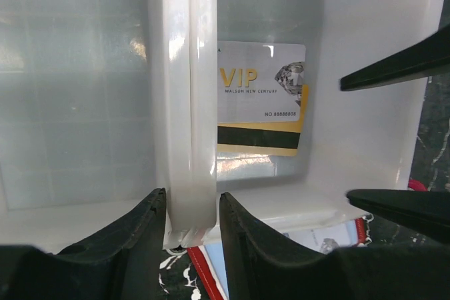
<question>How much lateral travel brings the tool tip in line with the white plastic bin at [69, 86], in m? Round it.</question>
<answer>Maybe 0.08 m left.</answer>
